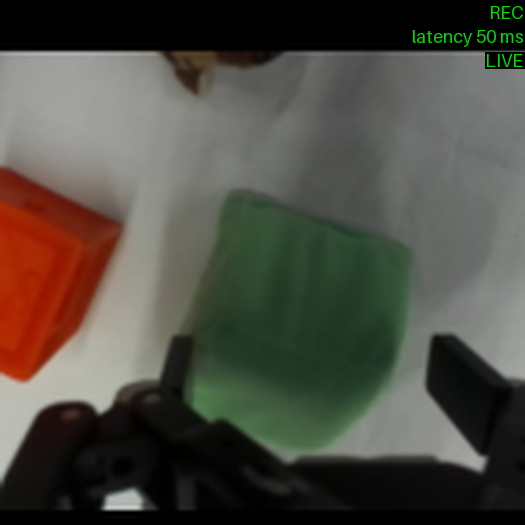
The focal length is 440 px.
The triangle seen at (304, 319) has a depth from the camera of fifteen centimetres.
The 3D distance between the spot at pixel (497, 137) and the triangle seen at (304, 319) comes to eleven centimetres.
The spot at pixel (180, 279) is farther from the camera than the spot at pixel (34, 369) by five centimetres.
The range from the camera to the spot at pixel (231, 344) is fourteen centimetres.
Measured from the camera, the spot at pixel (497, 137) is nineteen centimetres away.
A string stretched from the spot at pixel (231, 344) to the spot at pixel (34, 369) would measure seven centimetres.
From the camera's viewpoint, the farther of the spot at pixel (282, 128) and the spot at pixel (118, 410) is the spot at pixel (282, 128).
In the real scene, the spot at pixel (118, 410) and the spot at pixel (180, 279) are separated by nine centimetres, point to point.
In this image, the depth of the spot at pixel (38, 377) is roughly nineteen centimetres.
